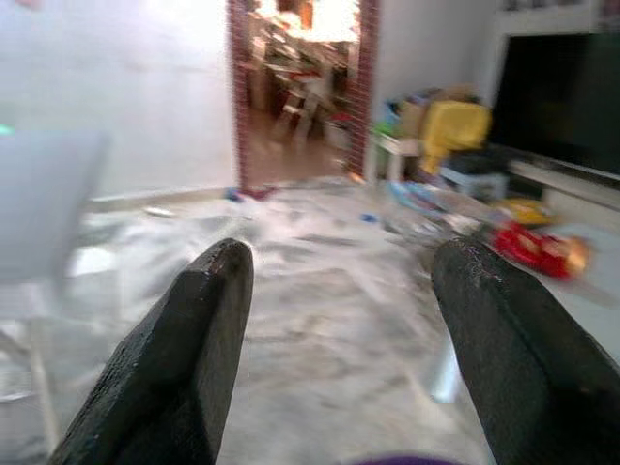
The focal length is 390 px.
pixel column 22, row 442 z-depth: 1.014 m
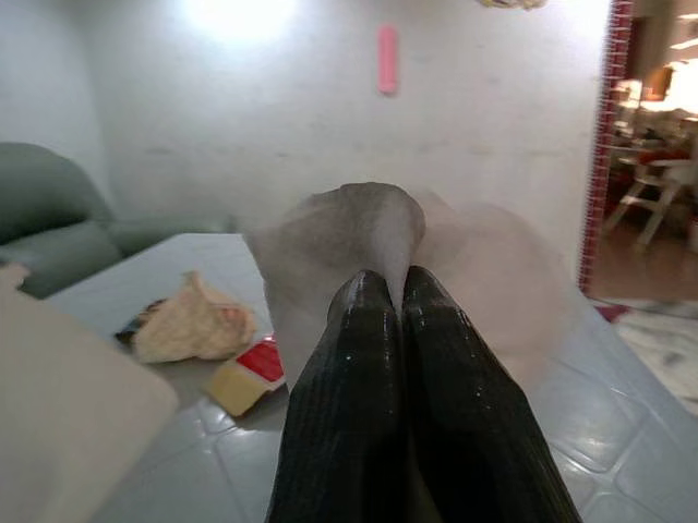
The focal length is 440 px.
pixel column 220, row 500 z-depth: 0.280 m
